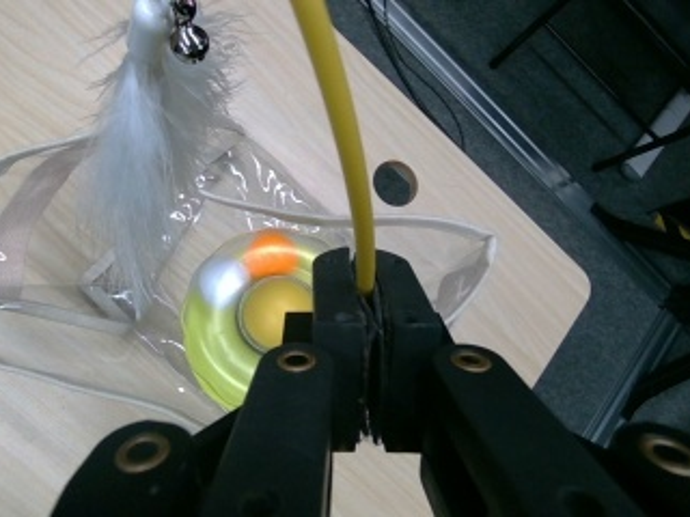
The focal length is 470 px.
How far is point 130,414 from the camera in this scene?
383mm

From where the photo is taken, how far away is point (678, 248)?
48.31 inches

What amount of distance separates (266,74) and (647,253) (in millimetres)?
1306

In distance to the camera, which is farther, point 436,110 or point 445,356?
point 436,110

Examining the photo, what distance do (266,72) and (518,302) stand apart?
35.3cm

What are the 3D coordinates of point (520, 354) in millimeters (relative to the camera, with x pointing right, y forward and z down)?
(182, 500, 100)

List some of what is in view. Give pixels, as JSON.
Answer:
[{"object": "yellow wand", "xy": [346, 141]}]

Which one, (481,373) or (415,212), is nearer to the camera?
(481,373)

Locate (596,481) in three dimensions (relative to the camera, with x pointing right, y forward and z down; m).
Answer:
(0.026, 0.050, 0.023)

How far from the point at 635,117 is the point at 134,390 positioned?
60.61 inches

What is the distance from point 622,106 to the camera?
1.412m

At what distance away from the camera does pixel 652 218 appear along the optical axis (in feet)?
4.558

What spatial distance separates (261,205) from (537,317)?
31.4 centimetres

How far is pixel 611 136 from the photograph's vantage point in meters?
1.397

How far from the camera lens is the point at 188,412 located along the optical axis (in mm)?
397

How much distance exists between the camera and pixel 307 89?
47.3 centimetres

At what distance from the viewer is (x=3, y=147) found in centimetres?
38.4

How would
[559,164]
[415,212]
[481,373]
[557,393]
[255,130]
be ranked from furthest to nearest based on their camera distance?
[559,164] → [557,393] → [415,212] → [255,130] → [481,373]
